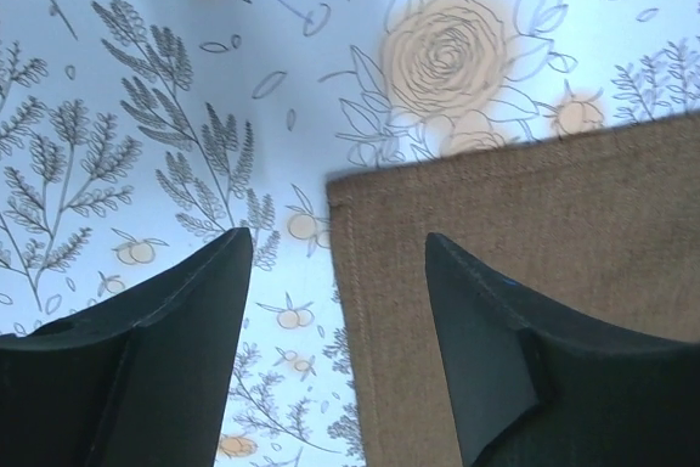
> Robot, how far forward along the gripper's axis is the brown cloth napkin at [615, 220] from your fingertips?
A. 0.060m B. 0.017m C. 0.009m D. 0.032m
D
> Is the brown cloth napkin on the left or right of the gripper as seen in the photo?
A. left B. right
B
